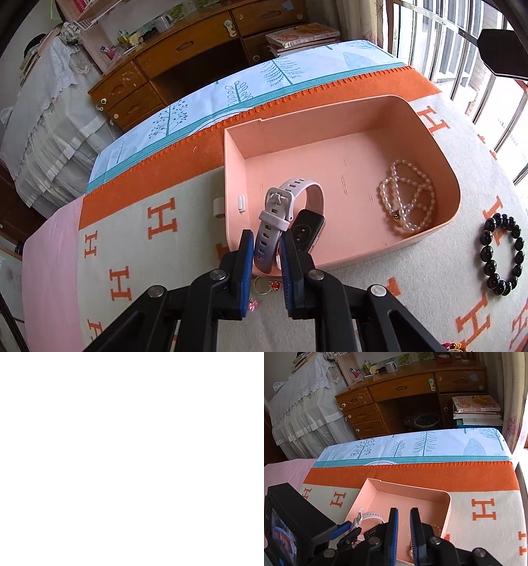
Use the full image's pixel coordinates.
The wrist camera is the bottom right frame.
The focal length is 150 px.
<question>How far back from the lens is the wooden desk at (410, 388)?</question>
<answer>93.1 cm.</answer>
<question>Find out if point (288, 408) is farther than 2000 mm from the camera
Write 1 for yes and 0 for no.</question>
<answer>0</answer>
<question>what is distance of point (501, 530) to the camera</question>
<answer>17.9 cm.</answer>
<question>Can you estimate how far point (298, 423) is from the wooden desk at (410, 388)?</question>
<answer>126.0 cm.</answer>
